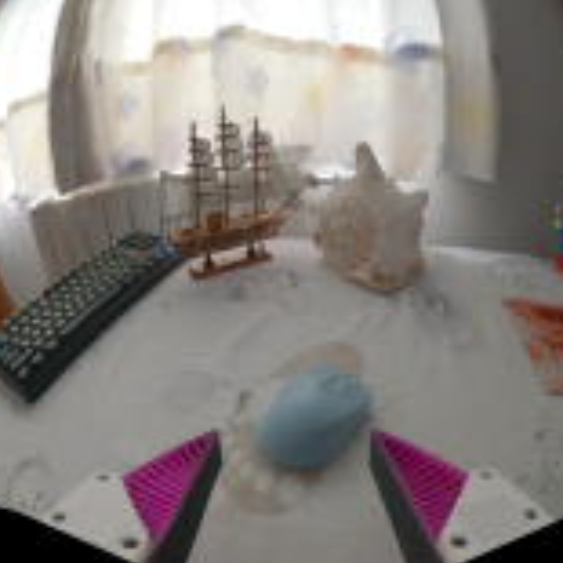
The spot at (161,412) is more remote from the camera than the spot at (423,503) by 6 inches.
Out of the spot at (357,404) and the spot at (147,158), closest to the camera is the spot at (357,404).
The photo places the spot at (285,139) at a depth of 28 inches.
